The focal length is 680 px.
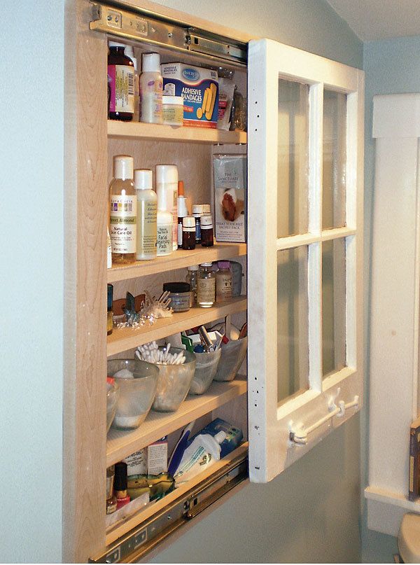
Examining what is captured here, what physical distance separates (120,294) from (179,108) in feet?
1.38

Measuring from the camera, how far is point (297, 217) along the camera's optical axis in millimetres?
1589

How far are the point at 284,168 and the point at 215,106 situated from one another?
0.21 m

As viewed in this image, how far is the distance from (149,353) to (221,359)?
245 millimetres

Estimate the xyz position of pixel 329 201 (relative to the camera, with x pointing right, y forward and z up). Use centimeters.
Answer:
(31, 177, 21)

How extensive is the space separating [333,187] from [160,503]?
0.92 m

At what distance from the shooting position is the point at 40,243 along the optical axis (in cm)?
110

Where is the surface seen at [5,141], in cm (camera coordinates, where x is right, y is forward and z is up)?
(-32, 106, 22)

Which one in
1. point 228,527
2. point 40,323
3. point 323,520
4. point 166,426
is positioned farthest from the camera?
point 323,520

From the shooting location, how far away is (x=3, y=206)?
1.07m

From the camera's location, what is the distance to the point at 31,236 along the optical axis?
1.09 m

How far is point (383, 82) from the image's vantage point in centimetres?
226

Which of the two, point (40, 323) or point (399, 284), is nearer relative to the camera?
point (40, 323)

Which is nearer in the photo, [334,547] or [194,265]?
[194,265]

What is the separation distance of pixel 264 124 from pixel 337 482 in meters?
1.37

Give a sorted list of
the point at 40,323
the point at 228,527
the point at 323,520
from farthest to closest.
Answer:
1. the point at 323,520
2. the point at 228,527
3. the point at 40,323

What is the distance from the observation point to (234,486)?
5.20 ft

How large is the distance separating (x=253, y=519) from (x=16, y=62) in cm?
128

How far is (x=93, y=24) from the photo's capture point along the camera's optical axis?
41.7 inches

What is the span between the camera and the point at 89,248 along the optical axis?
1099 mm

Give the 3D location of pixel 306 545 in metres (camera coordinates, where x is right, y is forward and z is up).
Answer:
(0.30, 2.10, -0.81)

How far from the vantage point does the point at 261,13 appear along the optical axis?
1.64 m

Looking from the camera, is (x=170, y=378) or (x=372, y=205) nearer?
(x=170, y=378)
